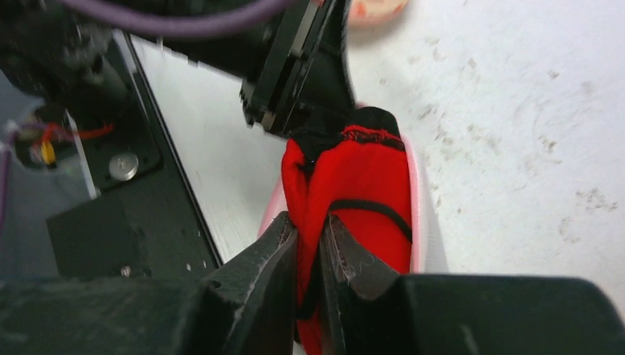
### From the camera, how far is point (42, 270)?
Relative to the camera, point (42, 270) sits at a depth of 12.8 in.

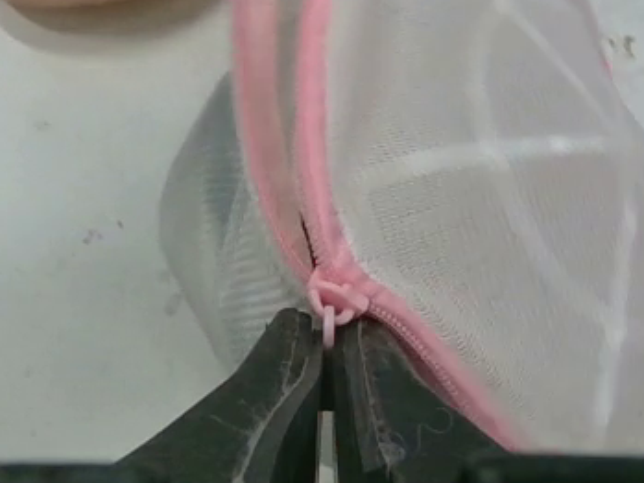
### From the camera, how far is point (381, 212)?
Relative to the camera, point (381, 212) sits at a depth of 5.7 in.

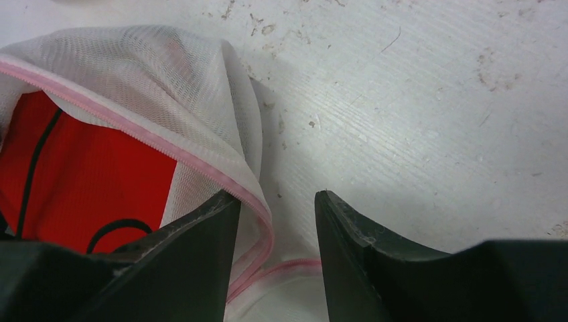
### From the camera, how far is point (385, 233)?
Relative to the camera, point (385, 233) sits at a depth of 3.5 in.

